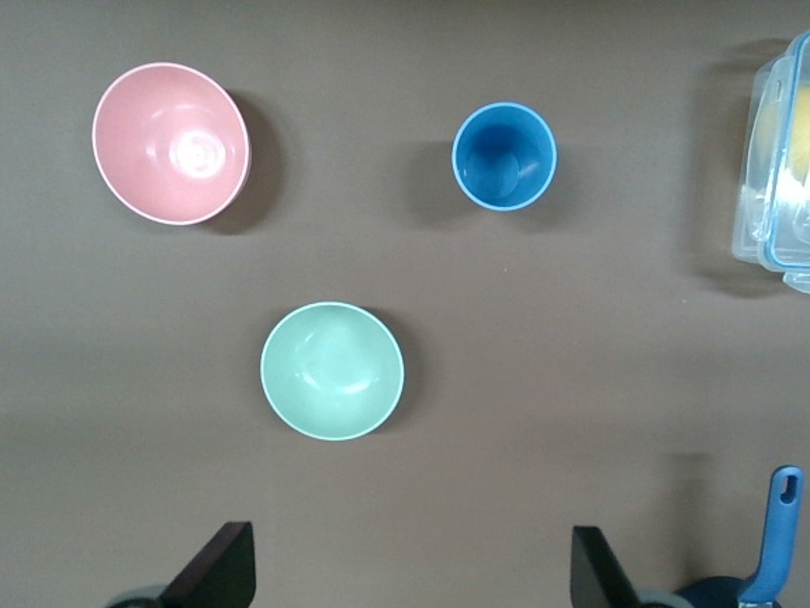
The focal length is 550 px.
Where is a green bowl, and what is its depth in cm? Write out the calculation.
Pixel: (332, 362)
Edges: (260, 370), (404, 370)
Apparent size = 404 - 260 = 144 px
Physical size ~ 13.5 cm
Distance from the camera = focal length * physical size / apparent size = 550 * 13.5 / 144 = 51.6 cm
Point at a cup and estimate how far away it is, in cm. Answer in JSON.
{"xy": [504, 147], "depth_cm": 51.5}
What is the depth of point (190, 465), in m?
0.583
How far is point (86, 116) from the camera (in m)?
0.515
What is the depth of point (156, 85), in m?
0.476
